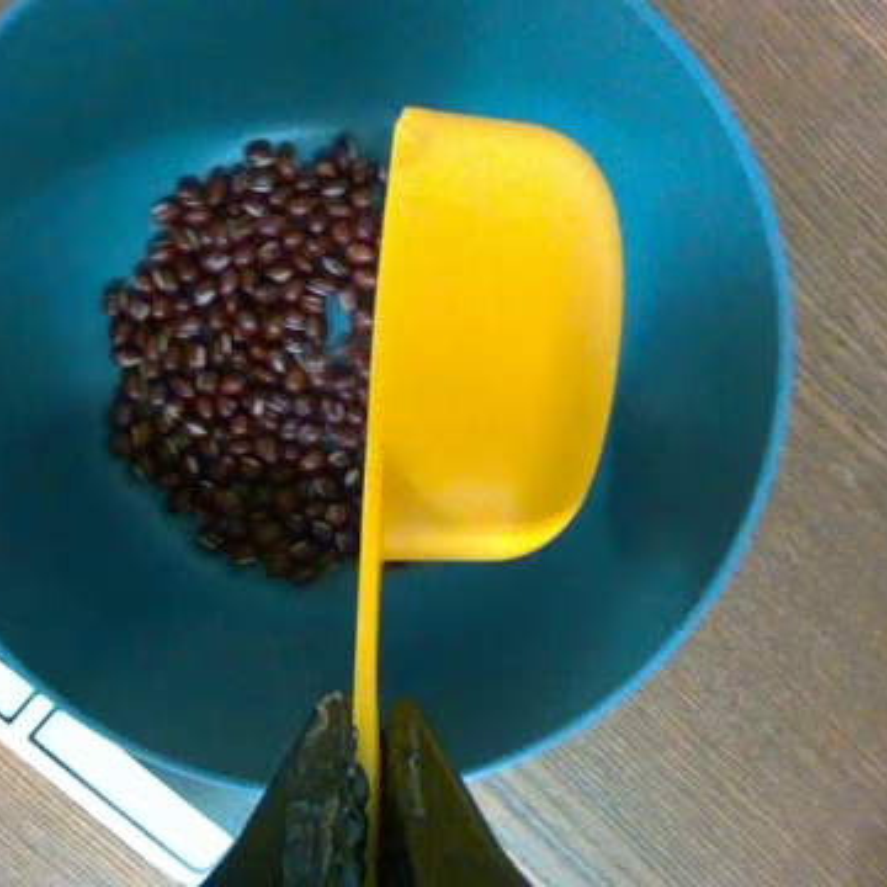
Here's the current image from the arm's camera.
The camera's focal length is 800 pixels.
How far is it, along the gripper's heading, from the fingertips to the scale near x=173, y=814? I'd say 3.8 inches.
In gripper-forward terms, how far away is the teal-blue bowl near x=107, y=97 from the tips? The teal-blue bowl near x=107, y=97: 4.4 inches.
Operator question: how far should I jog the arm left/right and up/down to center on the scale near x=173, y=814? Roughly 2.4 inches to the left and 5.1 inches down.
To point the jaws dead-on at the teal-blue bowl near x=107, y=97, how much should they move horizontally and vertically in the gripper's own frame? Aligning the claw with the teal-blue bowl near x=107, y=97 in the gripper frame takes 2.3 inches to the left and 2.7 inches up.
